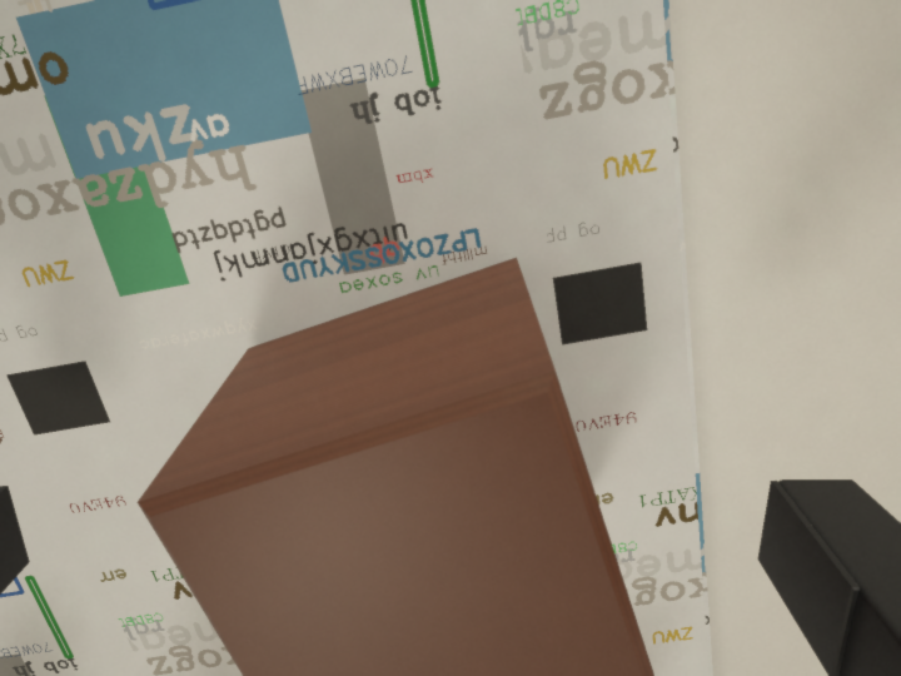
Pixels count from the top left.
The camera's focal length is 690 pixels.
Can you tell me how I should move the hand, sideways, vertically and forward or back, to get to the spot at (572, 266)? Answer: right by 24 millimeters; up by 26 millimeters; forward by 22 millimeters
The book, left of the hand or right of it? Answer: left
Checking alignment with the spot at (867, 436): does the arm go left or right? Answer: right
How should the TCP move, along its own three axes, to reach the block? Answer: right by 4 millimeters; up by 15 millimeters; back by 18 millimeters
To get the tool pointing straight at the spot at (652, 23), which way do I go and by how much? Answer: right by 32 millimeters; up by 56 millimeters
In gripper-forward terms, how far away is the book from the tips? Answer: ~21 millimeters
